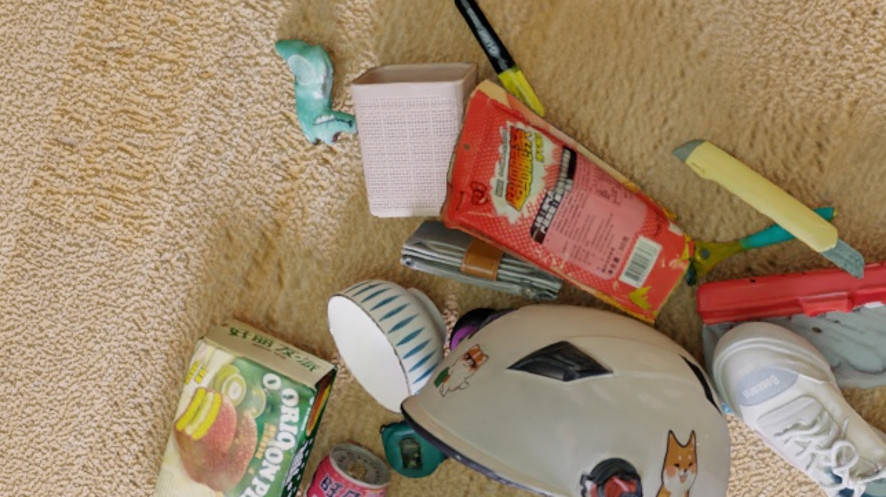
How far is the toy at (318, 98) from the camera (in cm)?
104.4
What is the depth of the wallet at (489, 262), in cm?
102.5
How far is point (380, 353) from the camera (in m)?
1.033
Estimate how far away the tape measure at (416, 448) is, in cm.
112.5
